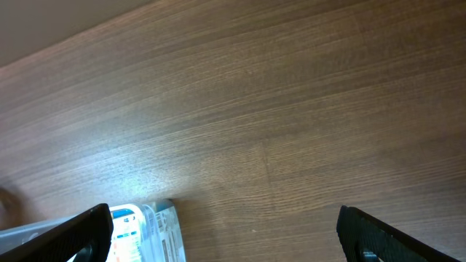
**How far forward, along the gripper's axis, is the container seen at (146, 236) from the tips of the jaws, in cm?**
around 12.3 cm

**Need to align with the container: what's my horizontal and vertical correction, in cm?**
left 9.8 cm, then down 15.3 cm

